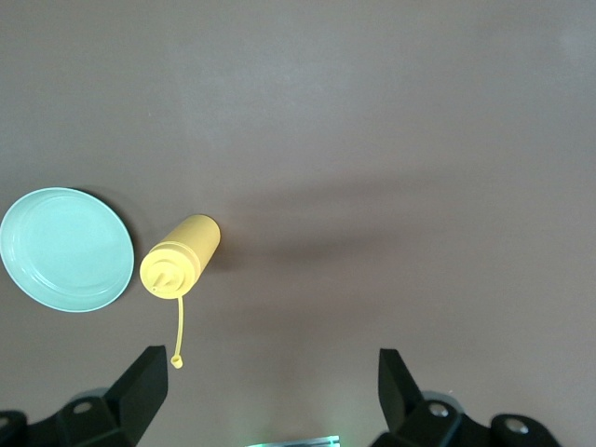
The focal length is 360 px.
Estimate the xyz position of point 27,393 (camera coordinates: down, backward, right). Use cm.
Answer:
(29.8, -63.2, -48.2)

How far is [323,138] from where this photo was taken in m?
0.529

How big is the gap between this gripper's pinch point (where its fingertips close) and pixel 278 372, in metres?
0.510

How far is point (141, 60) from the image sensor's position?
49.7cm

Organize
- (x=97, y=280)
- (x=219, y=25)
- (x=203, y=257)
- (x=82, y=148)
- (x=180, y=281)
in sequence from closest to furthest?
(x=180, y=281) → (x=203, y=257) → (x=219, y=25) → (x=82, y=148) → (x=97, y=280)

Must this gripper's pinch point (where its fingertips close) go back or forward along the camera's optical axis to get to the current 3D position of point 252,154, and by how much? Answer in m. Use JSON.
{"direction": "forward", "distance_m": 0.370}

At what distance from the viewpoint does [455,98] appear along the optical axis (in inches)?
20.42

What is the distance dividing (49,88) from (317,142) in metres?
0.386

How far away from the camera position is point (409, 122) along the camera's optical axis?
52.6 cm

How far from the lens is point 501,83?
51.5 cm

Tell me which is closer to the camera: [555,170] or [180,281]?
[180,281]

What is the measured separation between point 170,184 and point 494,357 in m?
0.624

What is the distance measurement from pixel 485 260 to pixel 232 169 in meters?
0.431

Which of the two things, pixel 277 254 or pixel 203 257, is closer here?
pixel 203 257

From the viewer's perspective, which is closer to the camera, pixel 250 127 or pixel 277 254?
pixel 250 127

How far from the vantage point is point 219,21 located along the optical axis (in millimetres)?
487

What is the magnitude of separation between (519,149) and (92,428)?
0.613m

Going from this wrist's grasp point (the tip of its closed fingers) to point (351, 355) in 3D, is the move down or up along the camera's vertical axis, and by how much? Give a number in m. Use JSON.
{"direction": "down", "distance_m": 0.167}

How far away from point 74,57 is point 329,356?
1.972 ft

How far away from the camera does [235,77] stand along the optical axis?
0.506 metres

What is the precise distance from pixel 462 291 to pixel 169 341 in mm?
501

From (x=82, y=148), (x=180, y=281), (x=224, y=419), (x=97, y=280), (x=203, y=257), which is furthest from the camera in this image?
(x=224, y=419)

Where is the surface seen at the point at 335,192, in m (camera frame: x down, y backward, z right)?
(-0.050, -0.550, 0.054)

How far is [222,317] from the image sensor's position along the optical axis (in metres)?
0.602

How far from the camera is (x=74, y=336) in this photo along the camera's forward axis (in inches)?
23.84

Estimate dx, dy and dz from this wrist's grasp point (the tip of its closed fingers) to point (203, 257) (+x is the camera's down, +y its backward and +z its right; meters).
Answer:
(-0.019, -0.286, -0.110)

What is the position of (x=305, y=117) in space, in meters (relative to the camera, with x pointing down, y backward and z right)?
(-0.155, -0.521, 0.008)
